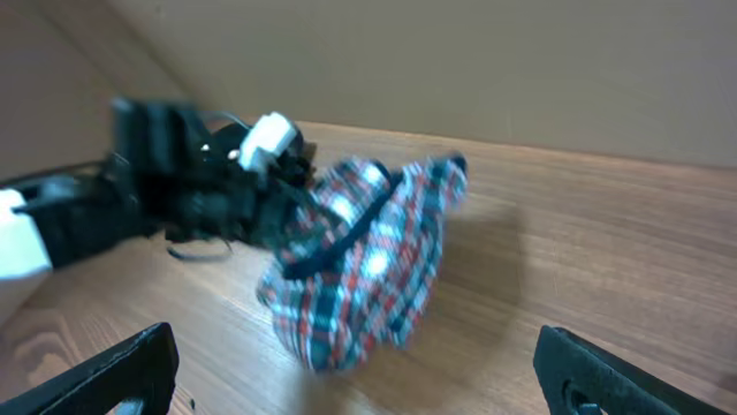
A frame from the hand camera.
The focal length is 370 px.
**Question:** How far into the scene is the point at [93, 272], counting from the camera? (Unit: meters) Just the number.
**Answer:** 0.748

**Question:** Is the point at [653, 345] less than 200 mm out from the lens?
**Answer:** no

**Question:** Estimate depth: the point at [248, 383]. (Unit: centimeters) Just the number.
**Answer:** 47.4

